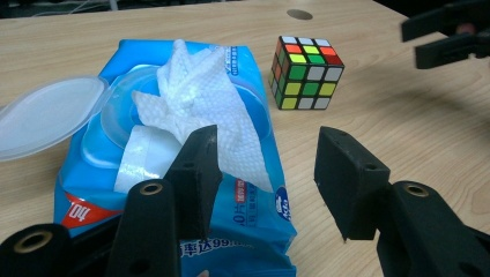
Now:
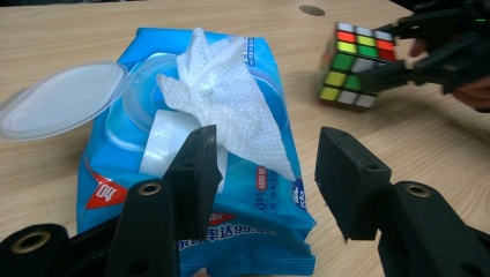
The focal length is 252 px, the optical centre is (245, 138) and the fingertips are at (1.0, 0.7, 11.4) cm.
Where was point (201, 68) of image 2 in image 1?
[181, 80]
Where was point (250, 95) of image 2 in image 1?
[231, 105]
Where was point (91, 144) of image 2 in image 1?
[67, 163]
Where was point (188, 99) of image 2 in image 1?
[165, 114]
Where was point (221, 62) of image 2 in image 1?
[201, 73]
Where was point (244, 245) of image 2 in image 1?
[223, 258]
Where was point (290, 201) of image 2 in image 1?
[270, 212]
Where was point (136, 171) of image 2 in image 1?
[111, 190]
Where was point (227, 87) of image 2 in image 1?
[207, 98]
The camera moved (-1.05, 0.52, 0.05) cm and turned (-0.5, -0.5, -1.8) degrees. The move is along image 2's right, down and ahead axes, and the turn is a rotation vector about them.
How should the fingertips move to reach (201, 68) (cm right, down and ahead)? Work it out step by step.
Match in image 1: (181, 80)
Lens distortion: small
With the camera's turn undone = (181, 80) rotated by (0.5, 0.5, 1.8) degrees = (185, 76)
Parallax in x = 185 − 201 = -16 px
Pixels from centre = 185 − 245 = -60 px
Depth = (focal length × move right − pixels from centre × move ahead) ÷ parallax = (252 × (-1.05) − (-60) × 0.05) ÷ (-16) = (-264.6 − (-3)) ÷ (-16) = -261.6 ÷ (-16) = 16.4 cm
Right of the camera = (x − centre x) × depth ÷ focal length = (201 − 245) × 16.4 ÷ 252 = -2.9 cm
Down from the camera = (y − centre y) × depth ÷ focal length = (68 − 138) × 16.4 ÷ 252 = -4.6 cm
Offset = (right, down, depth) − fingertips = (-2.9, -4.6, 16.4) − (1.0, 0.7, 11.4) = (-3.9, -5.3, 5.0) cm
Would closing now pinch that exact spot? no
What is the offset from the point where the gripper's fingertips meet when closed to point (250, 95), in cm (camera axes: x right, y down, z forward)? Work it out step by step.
Match in image 1: (231, 105)
Lens distortion: small
With the camera's turn undone = (231, 105) rotated by (0.5, 0.5, 1.8) degrees = (234, 102)
Parallax in x = 234 − 250 = -16 px
Pixels from centre = 234 − 245 = -11 px
Depth = (focal length × move right − pixels from centre × move ahead) ÷ parallax = (252 × (-1.05) − (-11) × 0.05) ÷ (-16) = (-264.6 − (-0.55)) ÷ (-16) = -264.05 ÷ (-16) = 16.5 cm
Right of the camera = (x − centre x) × depth ÷ focal length = (250 − 245) × 16.5 ÷ 252 = 0.3 cm
Down from the camera = (y − centre y) × depth ÷ focal length = (95 − 138) × 16.5 ÷ 252 = -2.8 cm
Offset = (right, down, depth) − fingertips = (0.3, -2.8, 16.5) − (1.0, 0.7, 11.4) = (-0.7, -3.5, 5.1) cm
Would closing now pinch that exact spot? no
